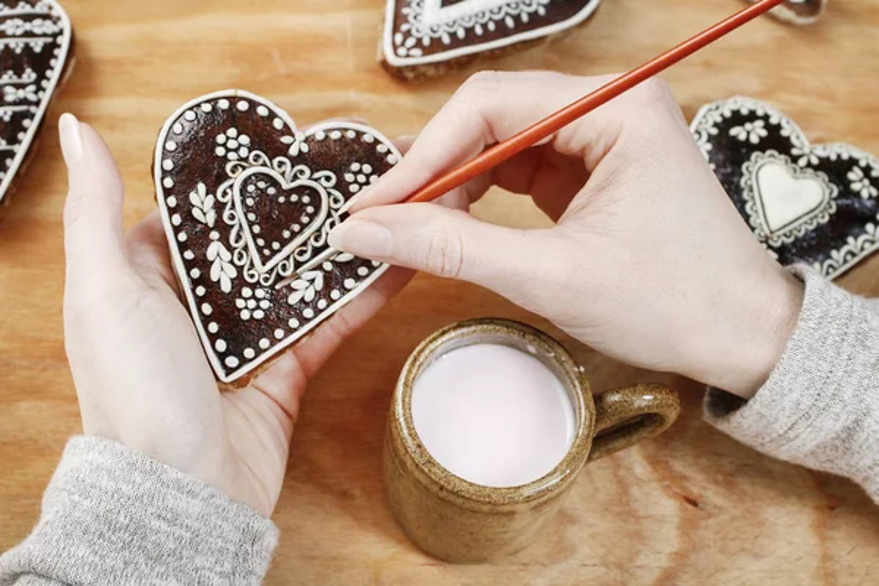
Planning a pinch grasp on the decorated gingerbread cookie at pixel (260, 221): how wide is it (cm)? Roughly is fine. ~9 centimetres
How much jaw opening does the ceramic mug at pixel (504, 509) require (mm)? ~79 millimetres
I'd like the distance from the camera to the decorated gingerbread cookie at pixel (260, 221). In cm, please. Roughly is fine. ~52 centimetres
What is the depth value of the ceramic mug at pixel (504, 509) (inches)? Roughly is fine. ~18 inches
